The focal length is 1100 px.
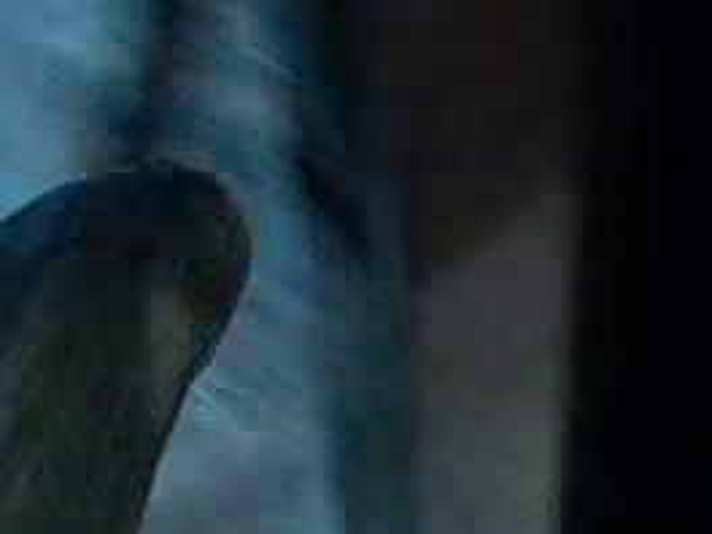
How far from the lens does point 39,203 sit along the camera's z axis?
0.278 feet

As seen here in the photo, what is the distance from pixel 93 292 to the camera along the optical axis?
7.9 centimetres

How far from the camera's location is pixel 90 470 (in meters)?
0.077

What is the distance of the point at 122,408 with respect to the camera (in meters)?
0.082

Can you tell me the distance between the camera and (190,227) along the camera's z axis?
0.092 meters
